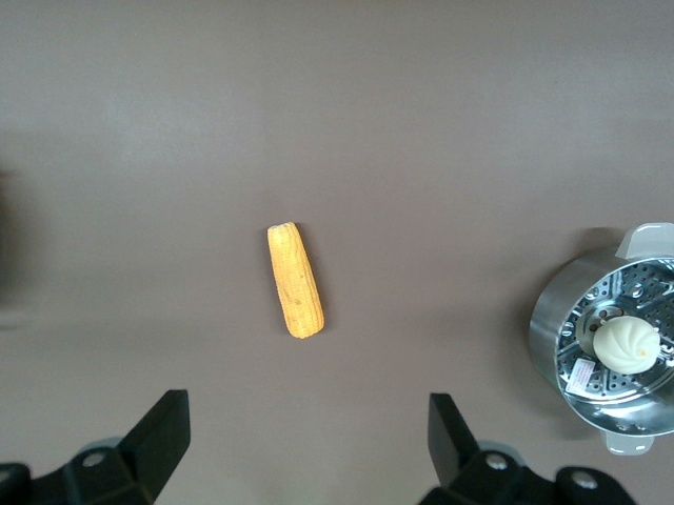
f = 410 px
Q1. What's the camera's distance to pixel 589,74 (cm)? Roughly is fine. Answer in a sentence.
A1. Pixel 589,74 sits 51 cm from the camera.

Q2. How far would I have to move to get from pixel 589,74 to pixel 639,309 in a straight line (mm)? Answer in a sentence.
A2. From pixel 589,74 to pixel 639,309 it is 327 mm.

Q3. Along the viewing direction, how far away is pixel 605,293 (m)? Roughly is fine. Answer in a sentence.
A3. Along the camera's viewing axis, pixel 605,293 is 0.56 m out.

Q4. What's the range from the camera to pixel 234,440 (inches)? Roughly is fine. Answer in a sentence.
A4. Seen from the camera, pixel 234,440 lies at a depth of 25 in.

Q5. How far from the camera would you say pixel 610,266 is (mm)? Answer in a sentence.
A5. From the viewpoint of this photo, pixel 610,266 is 484 mm away.

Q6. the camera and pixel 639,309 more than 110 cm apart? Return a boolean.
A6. false

